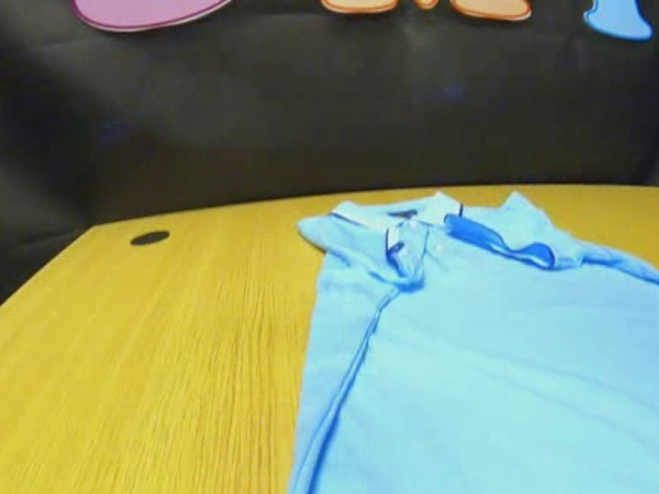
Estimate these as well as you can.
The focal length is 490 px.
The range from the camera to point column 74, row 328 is 36.2 cm.
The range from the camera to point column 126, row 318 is 36.9 cm.
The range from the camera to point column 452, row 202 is 56.9 cm.
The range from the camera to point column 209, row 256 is 50.5 cm.
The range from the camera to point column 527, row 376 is 24.5 cm.
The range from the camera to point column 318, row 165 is 72.7 cm.
